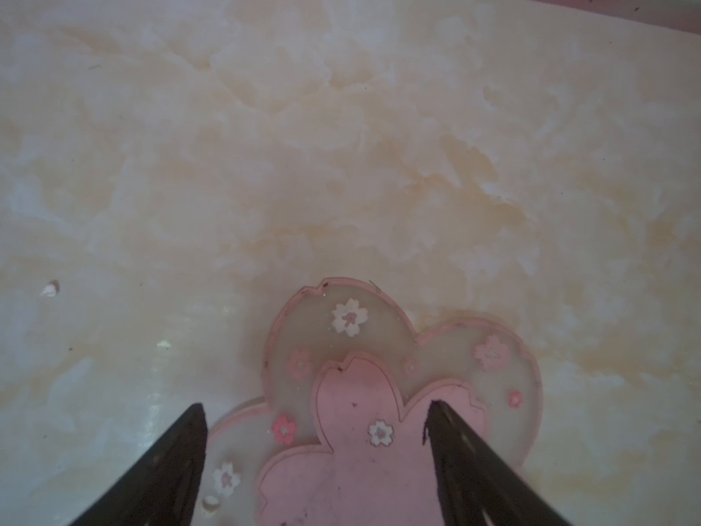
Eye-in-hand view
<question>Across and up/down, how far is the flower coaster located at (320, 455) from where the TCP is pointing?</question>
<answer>right by 0.2 cm, down by 3.4 cm</answer>
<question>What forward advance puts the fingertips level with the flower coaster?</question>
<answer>1.1 cm</answer>
